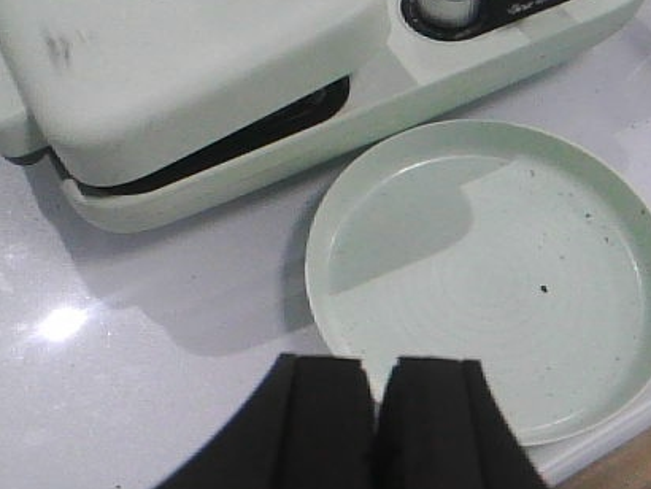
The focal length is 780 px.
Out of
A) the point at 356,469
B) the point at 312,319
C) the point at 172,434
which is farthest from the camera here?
the point at 312,319

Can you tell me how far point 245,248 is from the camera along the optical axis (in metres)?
0.411

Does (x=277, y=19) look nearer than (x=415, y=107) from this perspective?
Yes

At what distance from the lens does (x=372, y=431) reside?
3.82 inches

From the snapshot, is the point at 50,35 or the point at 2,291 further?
the point at 2,291

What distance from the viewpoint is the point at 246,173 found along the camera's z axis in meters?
0.377

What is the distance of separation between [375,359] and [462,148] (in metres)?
0.135

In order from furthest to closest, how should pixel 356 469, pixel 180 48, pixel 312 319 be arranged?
1. pixel 312 319
2. pixel 180 48
3. pixel 356 469

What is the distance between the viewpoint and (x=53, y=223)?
422 millimetres

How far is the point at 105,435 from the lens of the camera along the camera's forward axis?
0.362 m

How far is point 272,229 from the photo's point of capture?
16.41 inches

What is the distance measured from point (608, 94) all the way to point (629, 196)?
0.303 ft

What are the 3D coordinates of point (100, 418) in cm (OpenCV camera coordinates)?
(-10.2, 7.9, 36.7)

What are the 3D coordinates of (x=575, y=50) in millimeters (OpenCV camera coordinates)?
(143, -111, 437)

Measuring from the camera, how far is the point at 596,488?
109.8 cm

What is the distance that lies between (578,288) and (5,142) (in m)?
0.279

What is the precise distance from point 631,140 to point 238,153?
0.767 feet

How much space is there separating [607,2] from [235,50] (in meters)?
0.219

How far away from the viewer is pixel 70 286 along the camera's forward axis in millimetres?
402

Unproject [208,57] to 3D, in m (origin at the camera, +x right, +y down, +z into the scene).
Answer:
(-0.049, -0.079, 0.336)

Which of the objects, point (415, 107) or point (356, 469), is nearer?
point (356, 469)

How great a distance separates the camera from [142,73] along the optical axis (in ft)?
1.101
